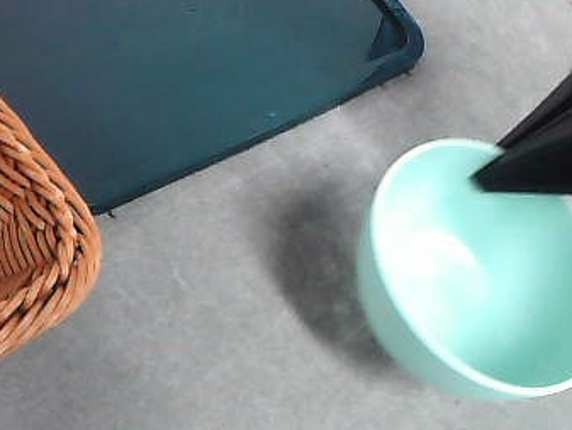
[request] From the camera's point of view, how much farther is the spot at pixel 421,51 than the spot at pixel 494,315 in mm?
[reply] 112 millimetres
[request] From the camera's point of view, how much farther is the spot at pixel 493,36 than the bowl at 486,274 in mm?
[reply] 151 millimetres
[request] From the camera's point of view, how much farther is the spot at pixel 257,87 than the spot at pixel 384,201 in mm?
[reply] 89 millimetres
[request] From the camera's point of view, how much farther is the spot at pixel 350,75 than the spot at pixel 16,51 in mm?
[reply] 73 millimetres
[request] So is the tray at 153,19 further from the camera than 300 millimetres, would you say?
[reply] yes
[request] Can you measure the bowl at 486,274 to the tray at 153,19 in mm?
[reply] 219 millimetres
[request] Calculate the distance from the spot at pixel 16,51 to the spot at pixel 350,75. Report lengths in mm.
[reply] 178 millimetres
